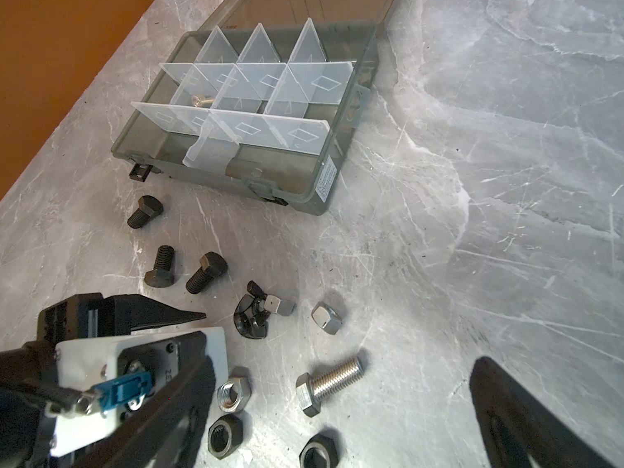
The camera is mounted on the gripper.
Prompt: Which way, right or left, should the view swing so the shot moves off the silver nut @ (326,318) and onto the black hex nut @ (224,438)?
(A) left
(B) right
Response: A

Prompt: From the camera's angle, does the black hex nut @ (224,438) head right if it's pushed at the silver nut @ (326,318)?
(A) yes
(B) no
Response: A

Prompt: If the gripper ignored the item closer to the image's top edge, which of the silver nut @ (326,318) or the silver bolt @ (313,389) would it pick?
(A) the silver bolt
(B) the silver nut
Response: A

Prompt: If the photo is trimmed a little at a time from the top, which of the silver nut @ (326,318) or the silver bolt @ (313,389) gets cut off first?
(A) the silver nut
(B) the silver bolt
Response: A

